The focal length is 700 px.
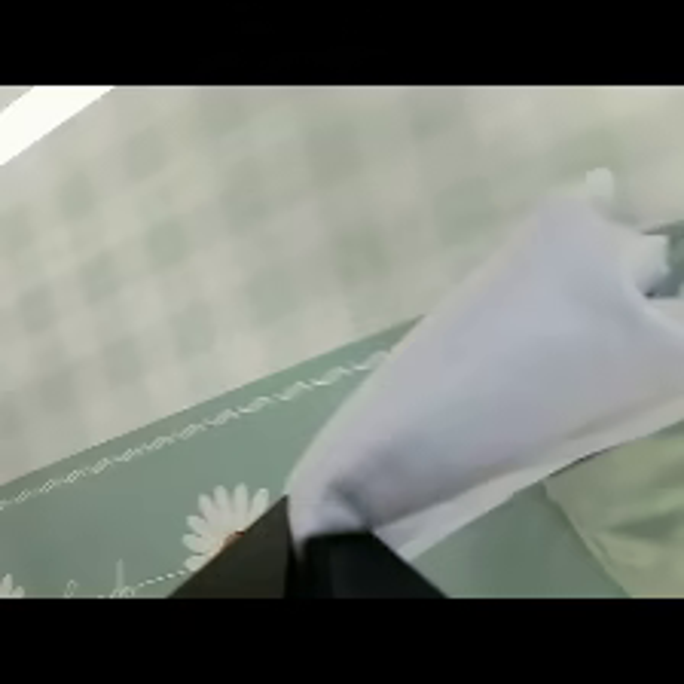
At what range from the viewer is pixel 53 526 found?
0.685 meters

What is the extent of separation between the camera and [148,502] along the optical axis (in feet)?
2.071

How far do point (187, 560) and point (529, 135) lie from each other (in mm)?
438

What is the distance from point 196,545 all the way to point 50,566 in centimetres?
17.7

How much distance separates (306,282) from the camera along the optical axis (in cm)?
55.3

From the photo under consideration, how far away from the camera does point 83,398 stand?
65.4cm

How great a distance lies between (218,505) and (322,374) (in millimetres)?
152

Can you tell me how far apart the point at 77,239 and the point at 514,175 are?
390 millimetres

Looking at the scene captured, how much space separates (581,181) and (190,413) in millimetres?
352

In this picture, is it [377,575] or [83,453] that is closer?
[377,575]

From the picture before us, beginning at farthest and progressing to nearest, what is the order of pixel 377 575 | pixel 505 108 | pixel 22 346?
pixel 22 346 → pixel 505 108 → pixel 377 575

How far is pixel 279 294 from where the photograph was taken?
0.564 m

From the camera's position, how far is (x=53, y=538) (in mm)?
687

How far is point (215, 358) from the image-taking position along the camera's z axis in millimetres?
591

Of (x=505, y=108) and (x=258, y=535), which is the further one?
(x=505, y=108)

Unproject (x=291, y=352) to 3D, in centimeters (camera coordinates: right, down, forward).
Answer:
(-0.4, -2.2, 56.1)

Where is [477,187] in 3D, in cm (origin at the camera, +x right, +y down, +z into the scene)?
(12.7, -13.5, 49.3)

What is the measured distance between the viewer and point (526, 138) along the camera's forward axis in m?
0.478

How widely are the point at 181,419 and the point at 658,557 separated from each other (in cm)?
37.6

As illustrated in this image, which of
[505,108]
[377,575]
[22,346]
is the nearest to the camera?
[377,575]

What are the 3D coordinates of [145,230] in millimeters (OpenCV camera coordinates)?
(-134, -132, 616)

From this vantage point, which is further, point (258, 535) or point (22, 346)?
point (22, 346)

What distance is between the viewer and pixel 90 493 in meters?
0.661
